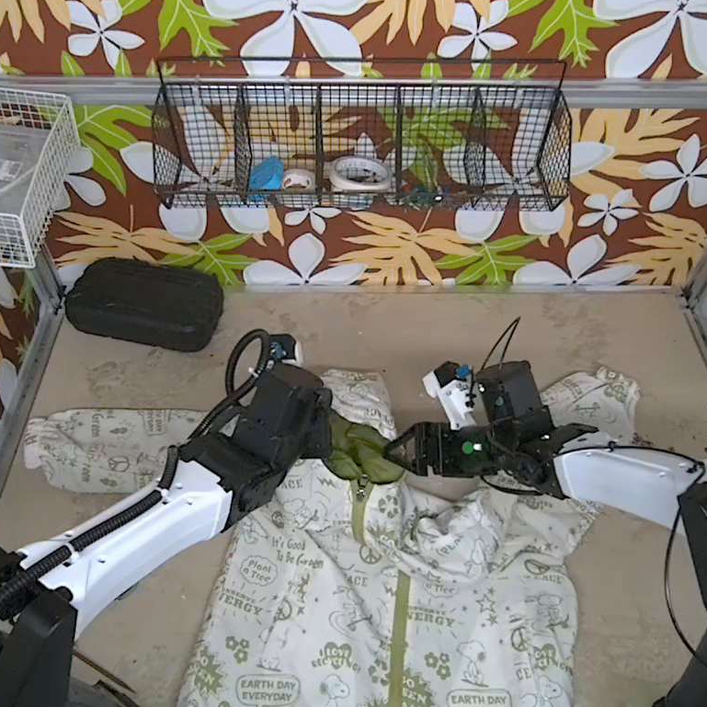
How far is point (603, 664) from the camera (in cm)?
83.5
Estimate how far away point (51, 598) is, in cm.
44.0
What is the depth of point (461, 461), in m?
0.830
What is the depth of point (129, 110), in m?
0.994
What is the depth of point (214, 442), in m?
0.641
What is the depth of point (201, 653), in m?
0.812
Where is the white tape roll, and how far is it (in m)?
(349, 173), 1.004 m
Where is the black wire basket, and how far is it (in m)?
(290, 134), 0.997 m
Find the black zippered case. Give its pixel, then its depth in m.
(121, 300), 1.144 m
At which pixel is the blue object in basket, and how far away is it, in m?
(267, 176), 0.947 m
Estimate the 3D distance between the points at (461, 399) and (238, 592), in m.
0.380
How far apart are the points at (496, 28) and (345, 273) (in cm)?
49.5
